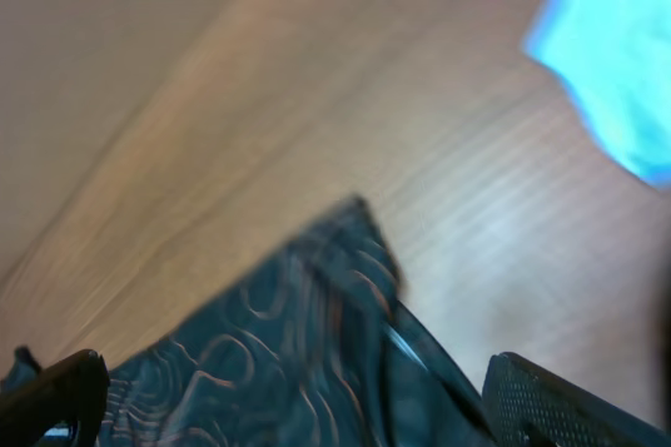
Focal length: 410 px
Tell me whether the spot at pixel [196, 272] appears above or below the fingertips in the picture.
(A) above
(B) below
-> (A)
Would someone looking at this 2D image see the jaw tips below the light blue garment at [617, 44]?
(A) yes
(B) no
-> (A)
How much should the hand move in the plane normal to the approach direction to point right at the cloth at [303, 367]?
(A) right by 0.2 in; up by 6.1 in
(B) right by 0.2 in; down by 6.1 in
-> (B)
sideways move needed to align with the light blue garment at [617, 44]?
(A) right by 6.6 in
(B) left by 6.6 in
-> (A)
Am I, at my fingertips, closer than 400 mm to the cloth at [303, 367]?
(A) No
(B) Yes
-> (B)
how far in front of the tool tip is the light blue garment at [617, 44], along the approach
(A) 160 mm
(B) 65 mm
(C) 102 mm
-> (A)
